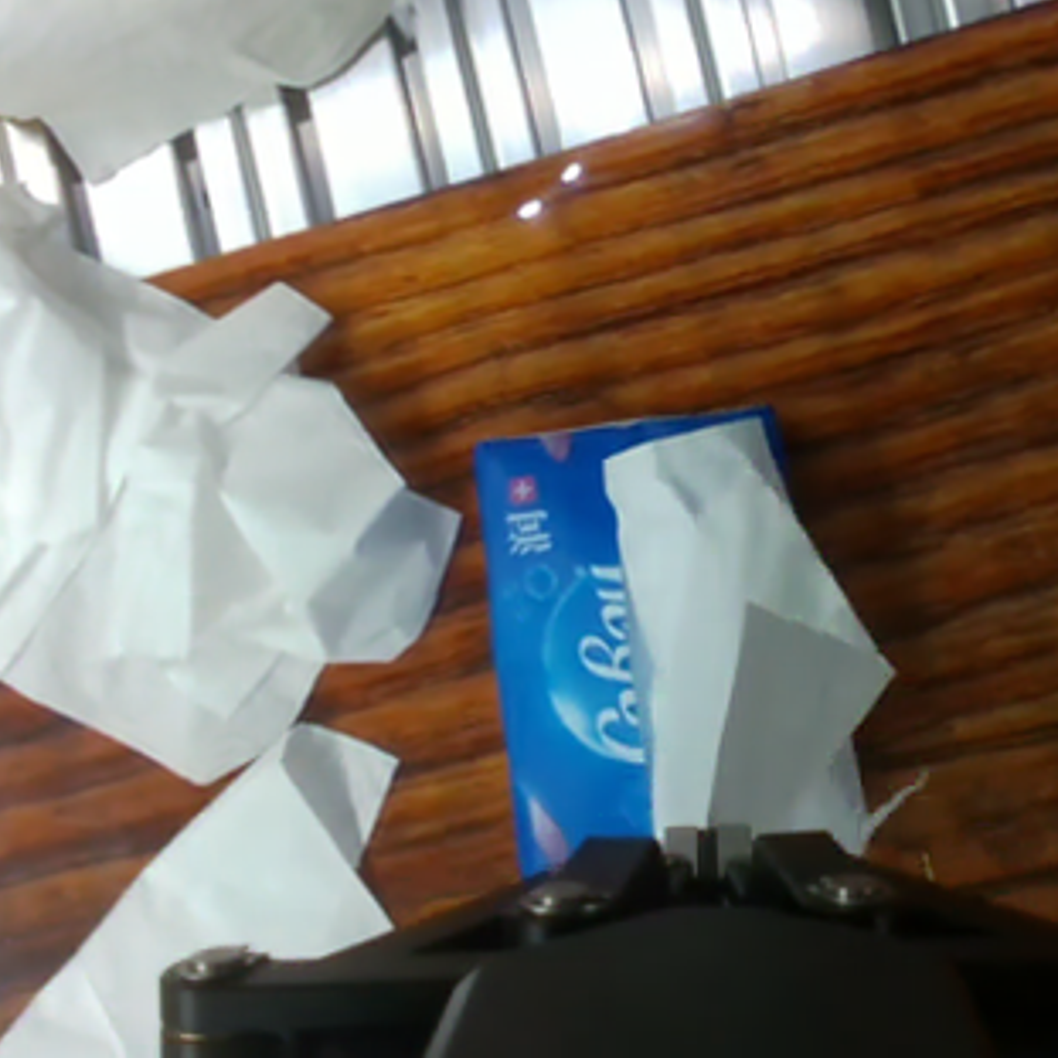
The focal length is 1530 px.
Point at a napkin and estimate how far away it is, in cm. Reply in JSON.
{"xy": [192, 549], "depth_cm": 47.3}
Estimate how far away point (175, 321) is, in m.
0.507
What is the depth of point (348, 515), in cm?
47.3
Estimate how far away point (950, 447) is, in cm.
50.3
